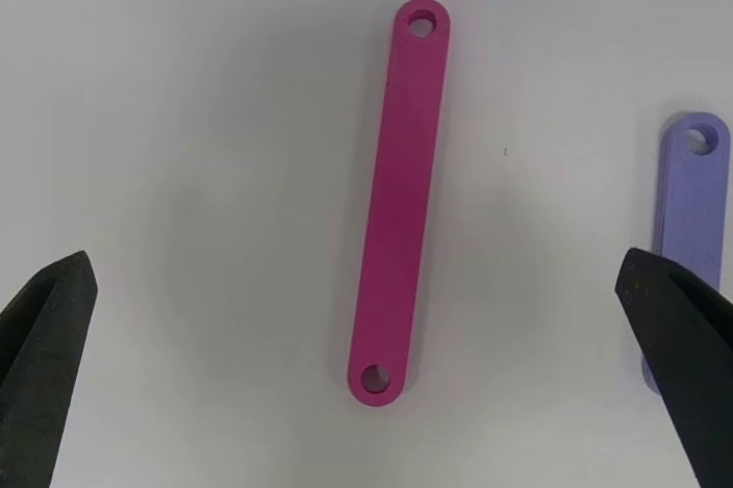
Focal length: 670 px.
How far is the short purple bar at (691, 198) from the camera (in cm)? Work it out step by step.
True size ≈ 2.0 cm
Endpoints: (656, 196), (726, 201)
Size in pixels = √((726 - 656)² + (201 - 196)²) = 70 px
Distance = focal length · true size / size in pixels = 670 · 2.0 / 70 = 19.1 cm
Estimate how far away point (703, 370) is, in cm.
9.4
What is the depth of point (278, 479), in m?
0.215
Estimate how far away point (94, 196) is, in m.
0.226
